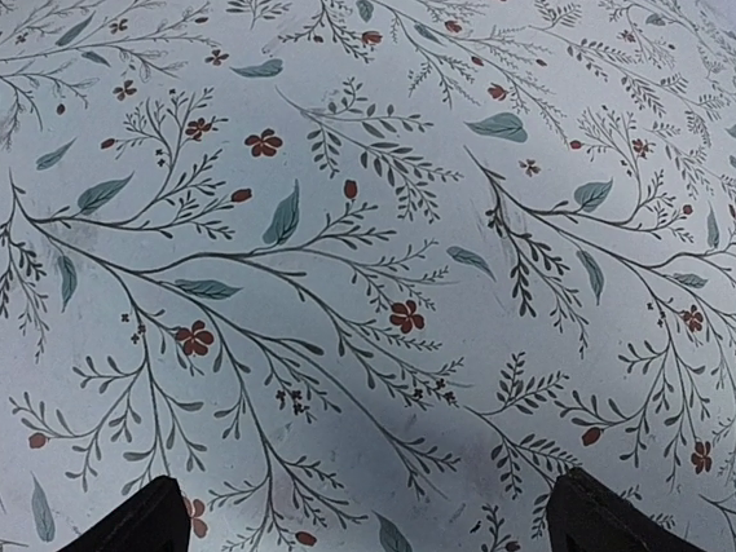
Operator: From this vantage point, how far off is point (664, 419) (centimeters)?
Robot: Somewhere near 18 centimeters.
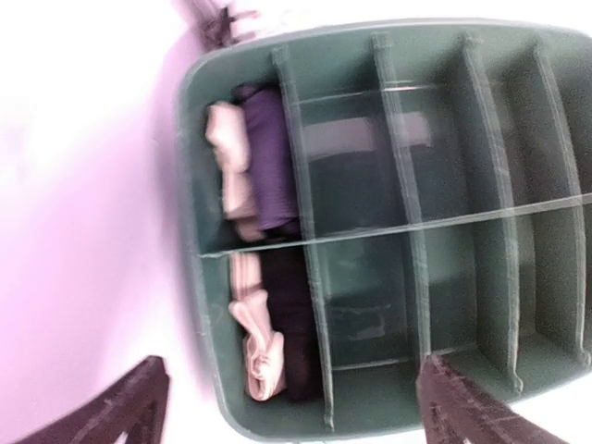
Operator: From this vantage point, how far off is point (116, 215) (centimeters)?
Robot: Somewhere near 13 centimeters.
